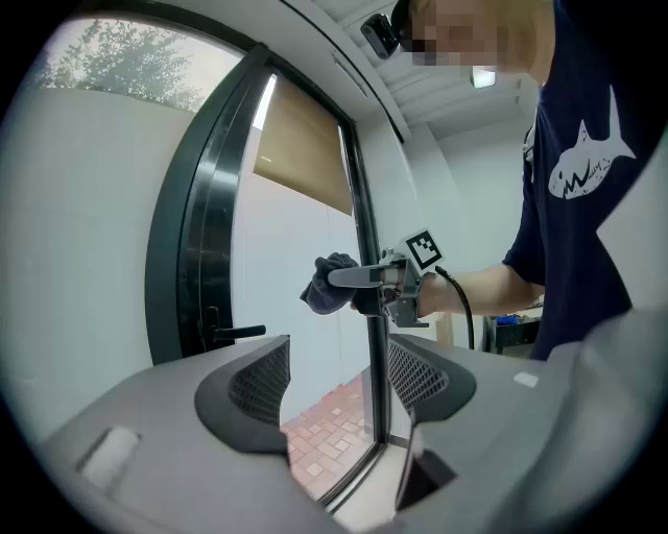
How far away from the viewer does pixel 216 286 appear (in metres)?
0.318

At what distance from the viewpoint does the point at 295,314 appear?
50.1cm

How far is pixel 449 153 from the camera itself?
1.051m

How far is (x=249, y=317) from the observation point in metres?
0.381

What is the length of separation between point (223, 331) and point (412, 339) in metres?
0.399

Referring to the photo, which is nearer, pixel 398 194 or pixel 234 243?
pixel 234 243

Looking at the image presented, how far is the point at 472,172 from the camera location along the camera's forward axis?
0.947 meters

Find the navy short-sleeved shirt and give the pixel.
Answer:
(585, 240)

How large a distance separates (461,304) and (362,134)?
1.426 meters

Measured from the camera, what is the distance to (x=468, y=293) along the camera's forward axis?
0.221m

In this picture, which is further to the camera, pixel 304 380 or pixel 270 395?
pixel 304 380

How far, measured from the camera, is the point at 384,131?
98.5cm

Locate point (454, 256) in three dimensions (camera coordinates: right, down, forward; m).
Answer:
(0.846, -0.066, 0.974)

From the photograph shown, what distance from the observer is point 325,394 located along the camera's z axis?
0.508m

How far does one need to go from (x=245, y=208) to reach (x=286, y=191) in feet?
0.637

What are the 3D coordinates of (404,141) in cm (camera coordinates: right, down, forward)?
(67.5, -123.5, 125.4)

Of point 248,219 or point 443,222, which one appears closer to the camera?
point 248,219

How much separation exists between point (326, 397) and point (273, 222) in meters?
0.686
